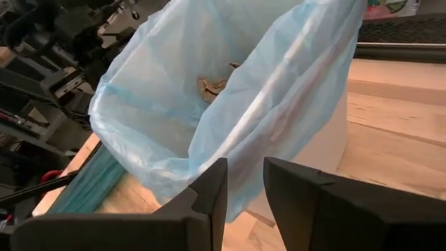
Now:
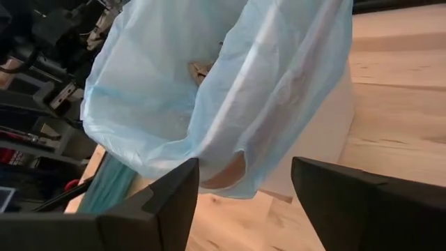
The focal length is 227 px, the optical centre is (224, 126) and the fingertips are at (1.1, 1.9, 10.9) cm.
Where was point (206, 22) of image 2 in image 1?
[222, 42]
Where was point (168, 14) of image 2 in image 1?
[188, 29]
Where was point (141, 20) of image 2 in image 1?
[164, 31]
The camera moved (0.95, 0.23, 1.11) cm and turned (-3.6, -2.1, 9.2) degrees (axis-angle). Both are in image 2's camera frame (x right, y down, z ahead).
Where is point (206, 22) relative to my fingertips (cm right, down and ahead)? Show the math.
In image 1: (222, 42)
Lens distortion: small
Corrected for the turn = (222, 42) rotated by (3.6, 2.1, -9.2) degrees = (215, 26)
Disparity in x = 215 - 206 = 9 px, too small to triangulate
Depth by eye: about 26.3 cm
Right of the camera: about -2.1 cm
Down from the camera: about -12.2 cm
From the fingertips = (right, down, depth) - fingertips = (-2.1, -12.2, 26.3) - (1.1, 1.9, 10.9) = (-3.2, -14.1, 15.4) cm
Is that point where the fingertips would close? no
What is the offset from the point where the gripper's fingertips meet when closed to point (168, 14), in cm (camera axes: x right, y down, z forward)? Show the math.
In image 1: (188, 29)
Lens distortion: small, but the parallax is too slight for a reliable depth
Depth by eye: about 24.1 cm
Right of the camera: about -6.0 cm
Down from the camera: about -12.1 cm
From the fingertips = (right, down, depth) - fingertips = (-6.0, -12.1, 24.1) - (1.1, 1.9, 10.9) = (-7.1, -14.0, 13.2) cm
Is that point where the fingertips would close? no
